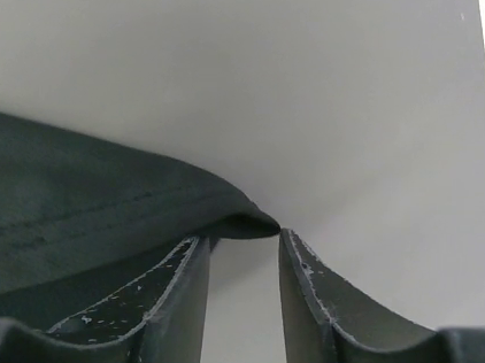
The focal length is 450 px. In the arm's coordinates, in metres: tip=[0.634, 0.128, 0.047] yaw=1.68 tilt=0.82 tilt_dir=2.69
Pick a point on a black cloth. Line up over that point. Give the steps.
Black cloth: pixel (7, 206)
Where the gripper would land: (218, 228)
Gap right in the image: about -0.068 m
Gap up in the image: about 0.015 m
Image right, in the arm's axes = (cos(yaw), sin(yaw)) = (cos(1.68), sin(1.68)) = (-0.109, 0.994)
Image up, in the arm's axes = (-sin(yaw), cos(yaw)) = (-0.994, -0.109)
Move = gap right * image right + gap up * image up = -0.068 * (-0.109, 0.994) + 0.015 * (-0.994, -0.109) = (-0.007, -0.069) m
New position = tip + move = (0.634, 0.128) + (-0.007, -0.069) = (0.627, 0.059) m
Distance to move = sqrt((-0.007)^2 + (-0.069)^2) = 0.069 m
Lined up before the move (within 0.02 m)? 0.069 >= 0.02, so no
